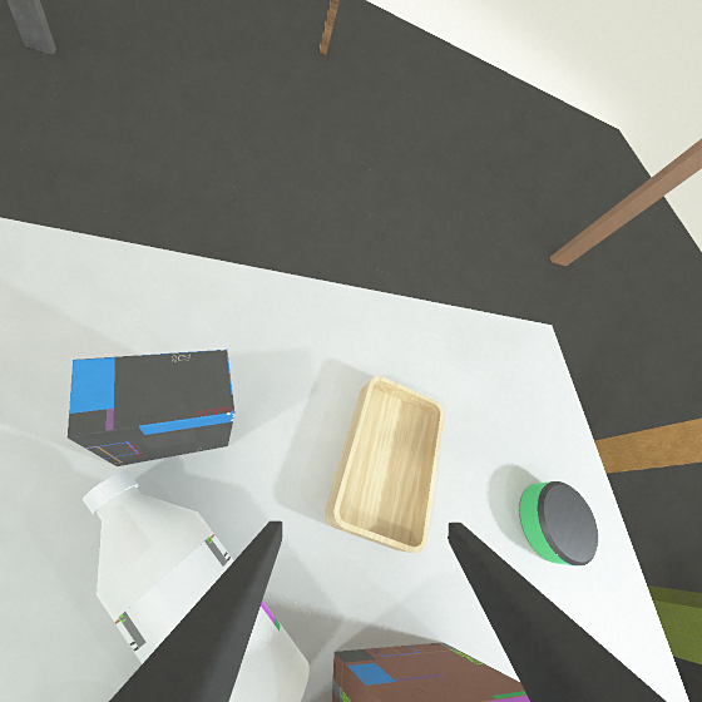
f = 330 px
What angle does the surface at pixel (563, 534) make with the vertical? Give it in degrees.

90

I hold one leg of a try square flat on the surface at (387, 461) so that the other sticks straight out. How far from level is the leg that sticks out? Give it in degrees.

90

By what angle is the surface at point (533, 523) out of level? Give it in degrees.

89

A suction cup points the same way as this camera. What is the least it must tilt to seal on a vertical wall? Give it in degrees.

56

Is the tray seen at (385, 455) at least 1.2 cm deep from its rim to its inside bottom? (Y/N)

Y

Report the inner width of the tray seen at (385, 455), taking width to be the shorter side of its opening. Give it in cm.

8.6

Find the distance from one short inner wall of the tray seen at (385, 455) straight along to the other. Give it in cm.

14.7

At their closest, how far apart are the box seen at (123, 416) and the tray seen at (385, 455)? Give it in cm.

10.8

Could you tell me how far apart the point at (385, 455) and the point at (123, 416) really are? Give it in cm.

24.8

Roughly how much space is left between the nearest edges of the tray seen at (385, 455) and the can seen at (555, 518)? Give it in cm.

12.9

